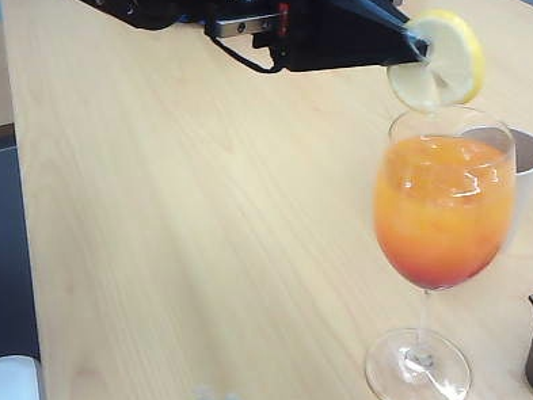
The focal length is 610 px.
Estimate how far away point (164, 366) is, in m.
0.459
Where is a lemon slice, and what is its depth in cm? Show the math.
Position in the image: (445, 80)
Edges: (436, 10), (436, 107)
Size in pixels = 107 − 10 = 97 px
True size ≈ 5.3 cm
Distance from the camera = focal length × true size ÷ size in pixels = 610 × 5.3 ÷ 97 = 33.3 cm
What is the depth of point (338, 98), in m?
0.783
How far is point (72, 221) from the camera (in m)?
0.604
